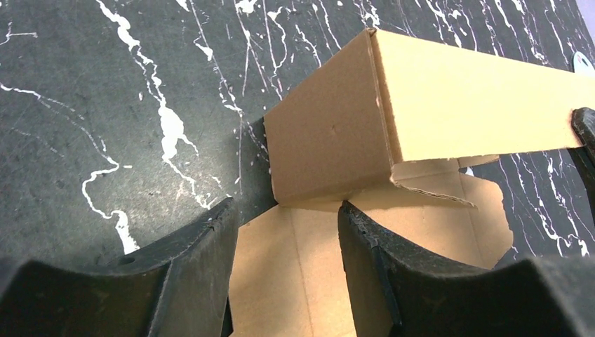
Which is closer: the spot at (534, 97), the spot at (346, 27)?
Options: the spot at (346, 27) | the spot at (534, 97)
the spot at (534, 97)
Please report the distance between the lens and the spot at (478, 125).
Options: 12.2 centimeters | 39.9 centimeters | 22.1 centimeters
12.2 centimeters
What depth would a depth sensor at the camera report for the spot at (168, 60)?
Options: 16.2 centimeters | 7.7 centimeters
16.2 centimeters
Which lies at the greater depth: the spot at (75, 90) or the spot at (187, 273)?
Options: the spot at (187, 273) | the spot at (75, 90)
the spot at (75, 90)
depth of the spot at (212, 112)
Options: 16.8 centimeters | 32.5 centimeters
16.8 centimeters
